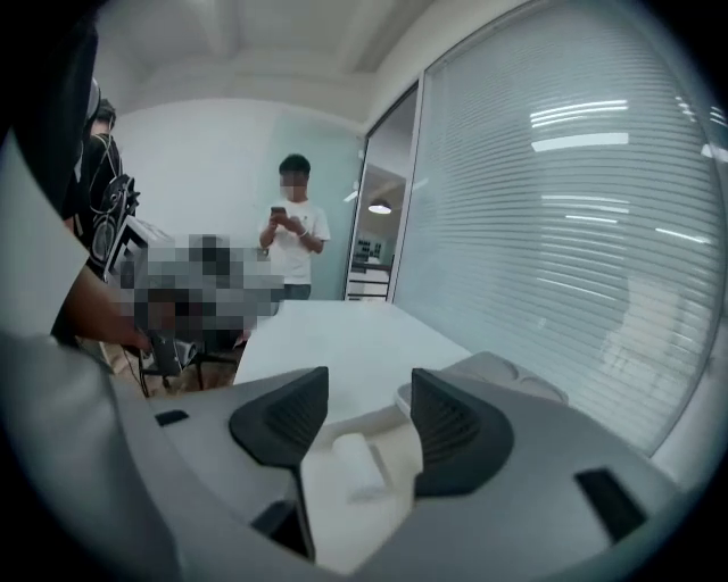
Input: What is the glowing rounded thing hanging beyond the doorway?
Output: A ceiling lamp
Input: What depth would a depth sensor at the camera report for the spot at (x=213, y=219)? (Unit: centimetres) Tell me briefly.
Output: Roughly 106.9cm from the viewpoint.
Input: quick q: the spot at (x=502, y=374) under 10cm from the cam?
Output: no
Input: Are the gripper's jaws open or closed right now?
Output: The gripper is open, with a clear gap between its two dark jaws.
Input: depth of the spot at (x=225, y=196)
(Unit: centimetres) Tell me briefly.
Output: Somewhere near 106.1cm.
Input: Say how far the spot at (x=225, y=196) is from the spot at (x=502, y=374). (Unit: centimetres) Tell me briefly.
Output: 183.3cm or so.
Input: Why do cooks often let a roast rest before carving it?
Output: Resting helps the meat hold on to its juices when it is cut.
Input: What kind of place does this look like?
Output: It looks like an office or meeting room with white walls and a large glass partition.
